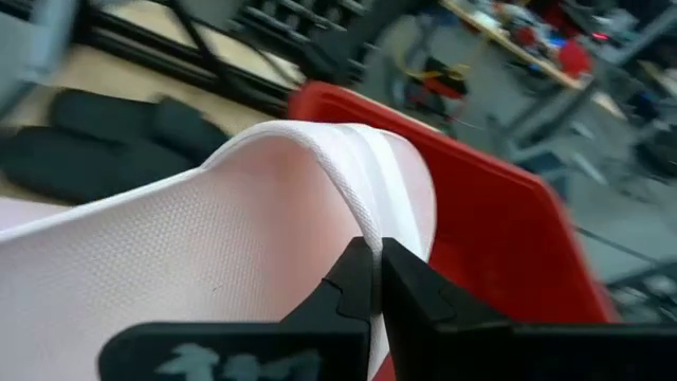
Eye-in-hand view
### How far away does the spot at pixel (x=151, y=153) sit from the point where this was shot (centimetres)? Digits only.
40.8

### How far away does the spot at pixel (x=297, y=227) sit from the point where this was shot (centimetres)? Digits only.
15.4

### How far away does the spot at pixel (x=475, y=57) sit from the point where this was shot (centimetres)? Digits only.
379.0

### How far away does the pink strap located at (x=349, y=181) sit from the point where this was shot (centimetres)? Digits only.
10.2

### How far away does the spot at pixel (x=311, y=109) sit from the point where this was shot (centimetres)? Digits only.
37.1

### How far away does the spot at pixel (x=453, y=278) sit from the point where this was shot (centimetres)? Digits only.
60.6

